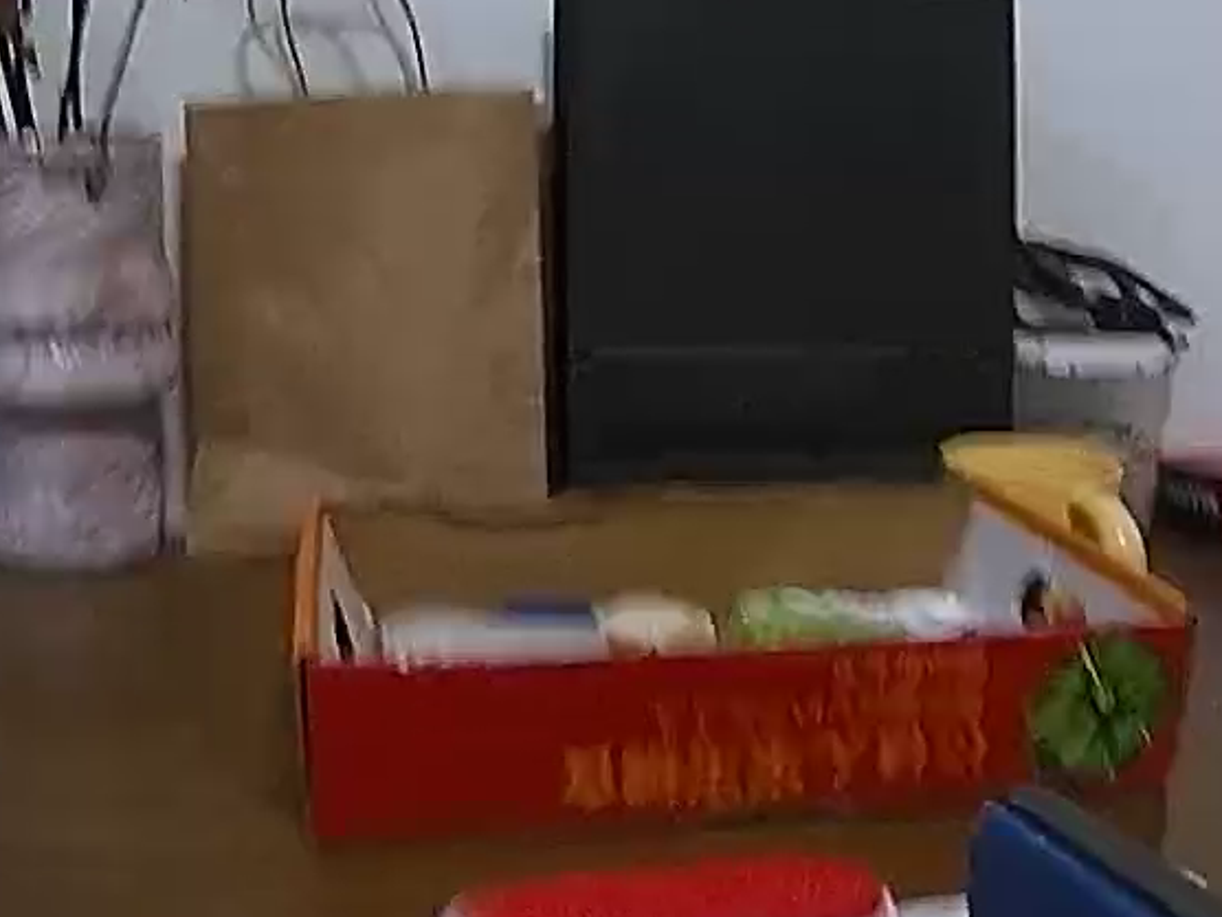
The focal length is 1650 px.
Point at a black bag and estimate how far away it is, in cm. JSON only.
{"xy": [785, 236], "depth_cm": 88.2}
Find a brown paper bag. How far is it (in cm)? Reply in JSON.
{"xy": [361, 313], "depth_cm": 92.8}
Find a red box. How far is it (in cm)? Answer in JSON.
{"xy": [741, 731], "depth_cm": 55.4}
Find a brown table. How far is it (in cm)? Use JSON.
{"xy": [93, 698], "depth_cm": 69.7}
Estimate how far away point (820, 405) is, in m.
0.894
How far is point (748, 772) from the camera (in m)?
0.558
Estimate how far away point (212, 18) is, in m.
0.961
